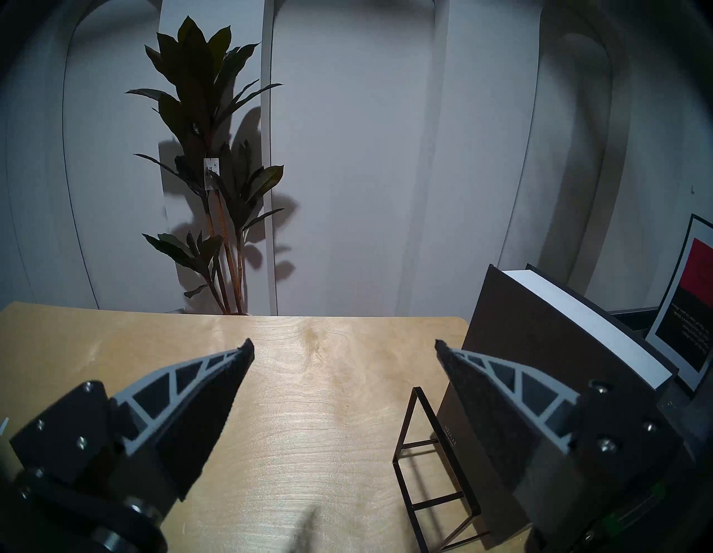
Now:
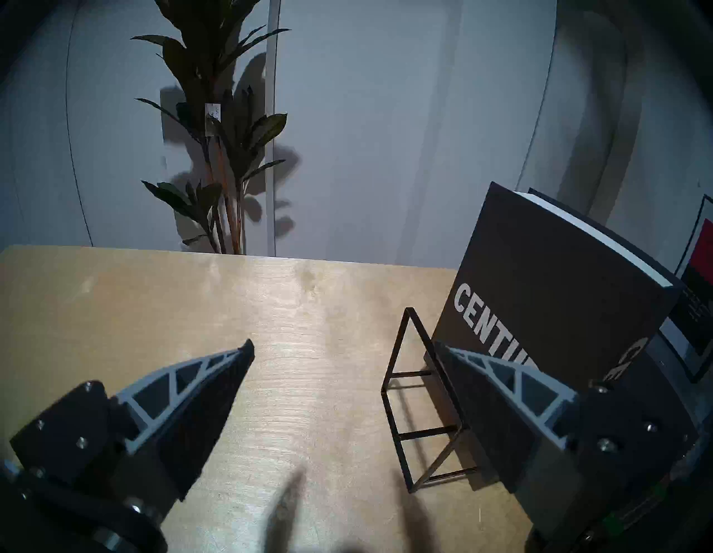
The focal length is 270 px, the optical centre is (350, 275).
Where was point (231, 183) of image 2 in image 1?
[232, 232]
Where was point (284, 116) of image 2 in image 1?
[281, 168]
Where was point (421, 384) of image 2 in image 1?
[432, 449]
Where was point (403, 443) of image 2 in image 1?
[417, 513]
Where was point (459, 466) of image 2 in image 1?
[473, 533]
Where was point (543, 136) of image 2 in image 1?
[533, 166]
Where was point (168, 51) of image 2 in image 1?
[164, 106]
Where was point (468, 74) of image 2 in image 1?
[456, 115]
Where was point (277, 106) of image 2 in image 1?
[273, 158]
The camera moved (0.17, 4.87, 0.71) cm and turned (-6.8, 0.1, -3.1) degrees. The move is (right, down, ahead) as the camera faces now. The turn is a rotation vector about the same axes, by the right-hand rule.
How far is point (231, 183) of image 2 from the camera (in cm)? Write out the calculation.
In image 1: (232, 232)
Lens distortion: small
With the camera's turn undone = (232, 232) rotated by (6.8, -0.1, 3.1) degrees = (232, 192)
Disparity in y = 192 − 183 = 9 px, too small to triangulate
Depth ≈ 124.8 cm
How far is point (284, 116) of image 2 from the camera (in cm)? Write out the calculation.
In image 1: (281, 168)
Lens distortion: small
With the camera's turn undone = (281, 168) rotated by (6.8, -0.1, 3.1) degrees = (284, 125)
Disparity in y = 125 − 116 = 9 px, too small to triangulate
Depth ≈ 106.2 cm
